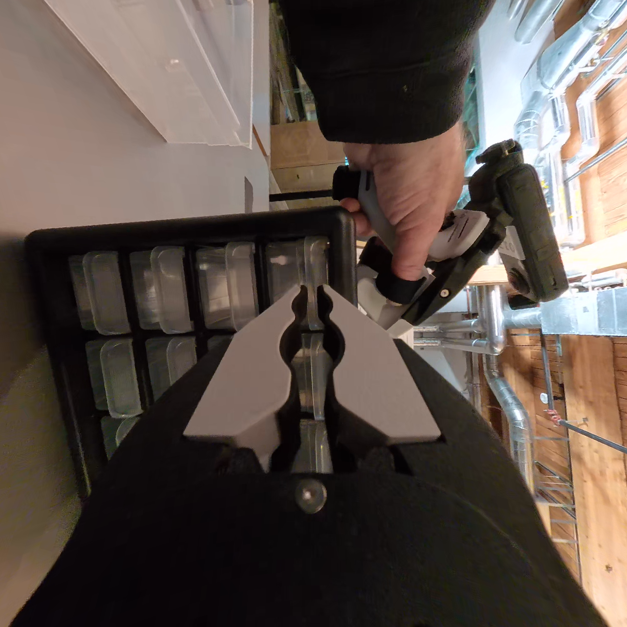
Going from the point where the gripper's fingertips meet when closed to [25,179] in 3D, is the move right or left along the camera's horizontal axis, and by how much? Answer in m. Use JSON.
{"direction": "left", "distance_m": 0.194}

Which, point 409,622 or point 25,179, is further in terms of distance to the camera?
point 25,179

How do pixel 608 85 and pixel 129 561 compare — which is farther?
pixel 608 85

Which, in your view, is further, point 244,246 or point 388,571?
point 244,246

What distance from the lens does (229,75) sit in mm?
330

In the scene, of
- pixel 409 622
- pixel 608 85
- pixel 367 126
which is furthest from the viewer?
pixel 608 85

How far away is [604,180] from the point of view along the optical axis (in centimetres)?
261.8

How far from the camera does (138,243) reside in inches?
6.44

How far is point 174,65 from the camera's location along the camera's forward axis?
227 mm

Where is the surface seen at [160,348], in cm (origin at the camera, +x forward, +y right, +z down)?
(18.4, -10.7, 2.5)

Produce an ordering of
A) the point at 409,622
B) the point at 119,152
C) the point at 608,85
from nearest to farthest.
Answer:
the point at 409,622 < the point at 119,152 < the point at 608,85

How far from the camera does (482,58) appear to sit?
2.94 meters

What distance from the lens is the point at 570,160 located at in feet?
8.20

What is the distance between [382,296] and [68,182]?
0.27 meters

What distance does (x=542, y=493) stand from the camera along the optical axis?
3197 mm

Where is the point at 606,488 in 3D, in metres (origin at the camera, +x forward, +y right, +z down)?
(2.479, 2.765, 1.651)

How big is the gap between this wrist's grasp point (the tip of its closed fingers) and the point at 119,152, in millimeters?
255

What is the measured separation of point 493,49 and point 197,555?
4597mm

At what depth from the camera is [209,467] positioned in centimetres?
5.7

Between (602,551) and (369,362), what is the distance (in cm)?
421.2

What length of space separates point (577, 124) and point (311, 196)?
285.0 centimetres

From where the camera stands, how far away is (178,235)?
0.517 ft

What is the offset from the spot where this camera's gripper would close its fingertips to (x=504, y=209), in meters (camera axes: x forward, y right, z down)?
(0.041, 0.140, -0.062)

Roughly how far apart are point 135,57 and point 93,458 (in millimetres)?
329

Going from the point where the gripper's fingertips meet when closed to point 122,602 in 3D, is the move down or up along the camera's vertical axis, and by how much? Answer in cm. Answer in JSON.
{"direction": "down", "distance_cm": 5.6}

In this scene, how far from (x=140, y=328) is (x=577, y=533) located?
4.18 meters

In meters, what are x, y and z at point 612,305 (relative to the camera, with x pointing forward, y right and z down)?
(1.733, 1.968, -0.051)
